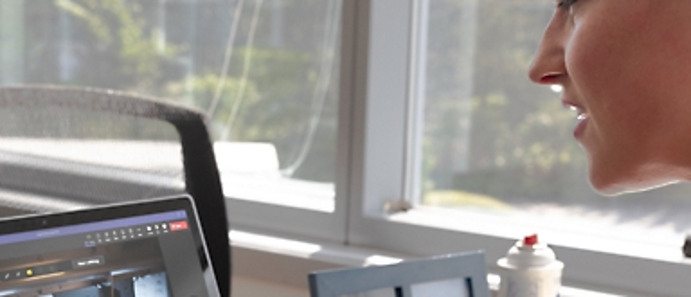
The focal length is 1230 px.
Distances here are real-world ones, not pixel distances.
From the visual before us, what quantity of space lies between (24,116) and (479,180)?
3.33 feet

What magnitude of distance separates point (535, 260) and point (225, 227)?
58cm

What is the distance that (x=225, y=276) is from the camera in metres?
1.79

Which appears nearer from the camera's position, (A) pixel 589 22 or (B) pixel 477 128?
(A) pixel 589 22

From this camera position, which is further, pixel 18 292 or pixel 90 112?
pixel 90 112

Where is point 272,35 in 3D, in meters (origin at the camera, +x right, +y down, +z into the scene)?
(-0.16, -0.25, 2.71)

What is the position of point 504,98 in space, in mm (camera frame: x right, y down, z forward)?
(305, -97, 2400)

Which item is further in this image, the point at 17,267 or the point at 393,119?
the point at 393,119

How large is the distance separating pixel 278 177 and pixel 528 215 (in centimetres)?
60

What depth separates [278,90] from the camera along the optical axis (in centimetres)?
271

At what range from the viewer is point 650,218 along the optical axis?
226cm

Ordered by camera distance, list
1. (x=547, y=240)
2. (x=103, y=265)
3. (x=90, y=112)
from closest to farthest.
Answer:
(x=103, y=265)
(x=90, y=112)
(x=547, y=240)

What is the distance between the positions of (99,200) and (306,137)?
0.92m

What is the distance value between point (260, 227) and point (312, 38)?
426mm

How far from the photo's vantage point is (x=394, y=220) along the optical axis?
2460 millimetres

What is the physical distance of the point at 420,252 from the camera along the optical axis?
2437 millimetres

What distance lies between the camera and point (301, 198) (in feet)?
8.80

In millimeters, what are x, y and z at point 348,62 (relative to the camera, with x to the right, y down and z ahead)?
(4, -173, 2471)

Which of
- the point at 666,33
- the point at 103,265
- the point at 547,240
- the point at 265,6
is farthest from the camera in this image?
the point at 265,6

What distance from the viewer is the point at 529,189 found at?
2382mm

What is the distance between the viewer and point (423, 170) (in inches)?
99.8

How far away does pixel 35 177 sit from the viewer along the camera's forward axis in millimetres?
1716

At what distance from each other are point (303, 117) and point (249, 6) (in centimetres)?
29
